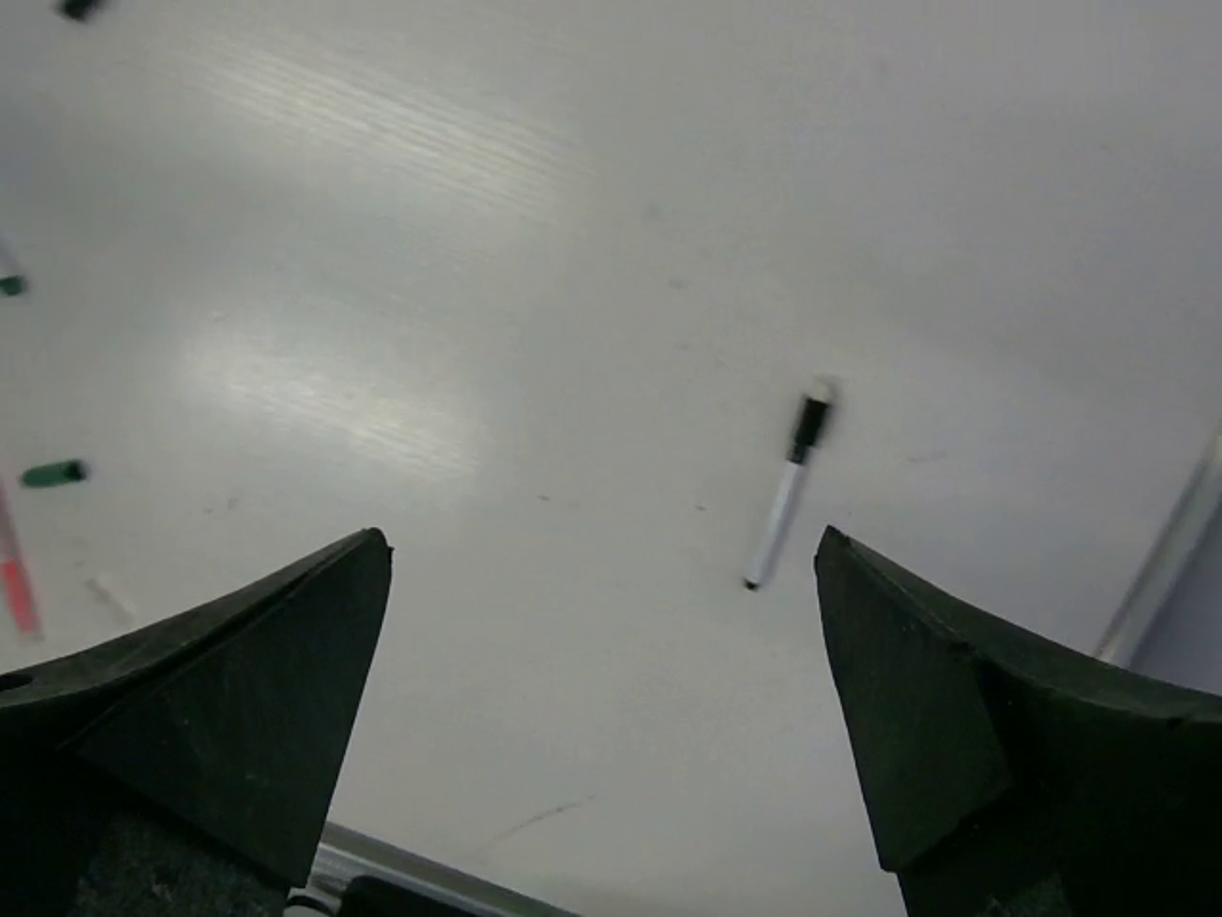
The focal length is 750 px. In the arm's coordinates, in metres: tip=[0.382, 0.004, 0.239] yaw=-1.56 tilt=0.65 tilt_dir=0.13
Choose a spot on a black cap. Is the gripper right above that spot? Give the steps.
Black cap: at (812, 423)
Going straight down, the gripper lands at: (665, 387)
Gap right in the image ≈ 0.072 m
Gap up in the image ≈ -0.017 m
Image right, in the arm's axes = (cos(yaw), sin(yaw)) = (cos(-1.56), sin(-1.56)) = (0.011, -1.000)
Image up, in the arm's axes = (-sin(yaw), cos(yaw)) = (1.000, 0.011)
Move = gap right × image right + gap up × image up = 0.072 × (0.011, -1.000) + (-0.017) × (1.000, 0.011) = (-0.016, -0.072) m
New position = tip + move = (0.382, 0.004) + (-0.016, -0.072) = (0.366, -0.068) m
Distance to move = √((-0.016)² + (-0.072)²) = 0.074 m
Lined up (within 0.02 m)? 0.074 ≥ 0.02, so no
